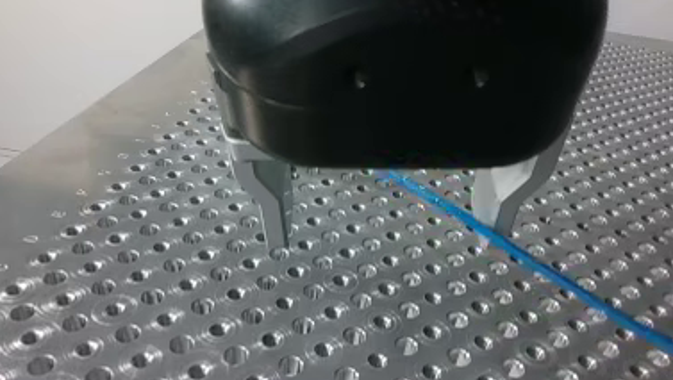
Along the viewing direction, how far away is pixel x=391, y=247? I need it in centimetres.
25.6 centimetres
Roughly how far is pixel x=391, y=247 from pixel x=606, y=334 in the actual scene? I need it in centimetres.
9.7 centimetres
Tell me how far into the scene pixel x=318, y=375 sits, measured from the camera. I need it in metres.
0.188 metres
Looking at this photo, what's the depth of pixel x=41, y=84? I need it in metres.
1.381 metres
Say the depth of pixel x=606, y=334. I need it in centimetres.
22.1 centimetres
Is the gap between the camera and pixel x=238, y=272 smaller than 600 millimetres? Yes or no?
Yes
